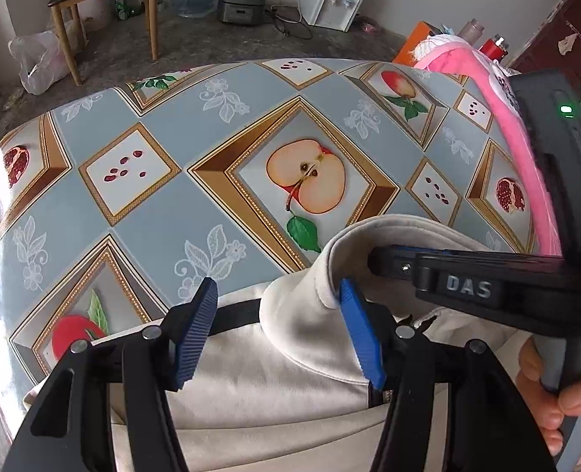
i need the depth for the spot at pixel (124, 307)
approximately 142 millimetres
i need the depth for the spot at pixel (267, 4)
approximately 1097 millimetres
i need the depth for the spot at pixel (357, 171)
approximately 224 millimetres
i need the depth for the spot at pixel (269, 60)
approximately 250 millimetres
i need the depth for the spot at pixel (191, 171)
approximately 183 millimetres
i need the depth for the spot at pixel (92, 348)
approximately 61 millimetres
